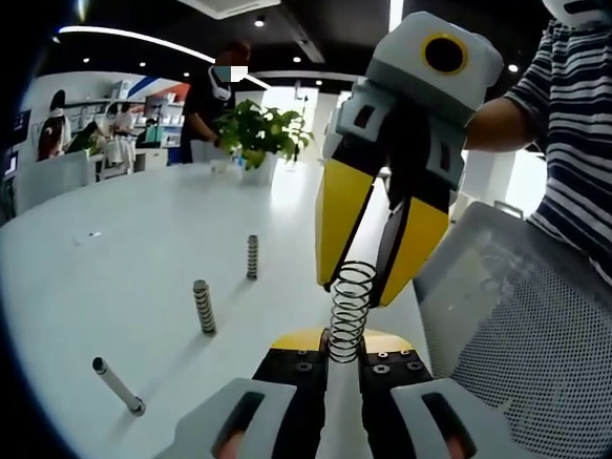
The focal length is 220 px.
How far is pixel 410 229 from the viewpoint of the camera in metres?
0.08

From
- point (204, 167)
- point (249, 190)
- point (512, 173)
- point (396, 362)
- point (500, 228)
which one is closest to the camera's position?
point (396, 362)

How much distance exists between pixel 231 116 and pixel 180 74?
189.33 inches

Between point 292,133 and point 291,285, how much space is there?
0.66 meters

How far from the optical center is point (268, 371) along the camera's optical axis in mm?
69

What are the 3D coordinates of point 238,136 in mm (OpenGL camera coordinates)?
(-265, 356, -774)

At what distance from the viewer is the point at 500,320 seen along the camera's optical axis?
160mm

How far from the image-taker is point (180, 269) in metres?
0.27

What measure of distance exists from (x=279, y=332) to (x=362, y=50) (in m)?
4.18

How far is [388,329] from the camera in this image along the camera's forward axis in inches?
8.79

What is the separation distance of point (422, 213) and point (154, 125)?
430.3 cm

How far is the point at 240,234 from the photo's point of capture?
0.41m

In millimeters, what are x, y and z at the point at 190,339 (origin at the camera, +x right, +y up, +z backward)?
(-114, -103, -173)

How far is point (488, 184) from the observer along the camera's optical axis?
2898mm

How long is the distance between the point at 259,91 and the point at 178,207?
508.1cm

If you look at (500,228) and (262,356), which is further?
(500,228)

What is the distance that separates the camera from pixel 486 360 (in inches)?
5.52

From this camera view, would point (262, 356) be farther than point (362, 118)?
Yes

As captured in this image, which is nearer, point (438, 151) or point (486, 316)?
point (438, 151)

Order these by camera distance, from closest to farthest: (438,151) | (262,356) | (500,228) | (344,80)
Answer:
(438,151) < (262,356) < (500,228) < (344,80)

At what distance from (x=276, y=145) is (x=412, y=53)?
73.8cm

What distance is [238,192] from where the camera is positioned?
700mm

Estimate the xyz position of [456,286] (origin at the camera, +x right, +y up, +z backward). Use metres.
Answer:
(0.210, -0.081, -0.254)
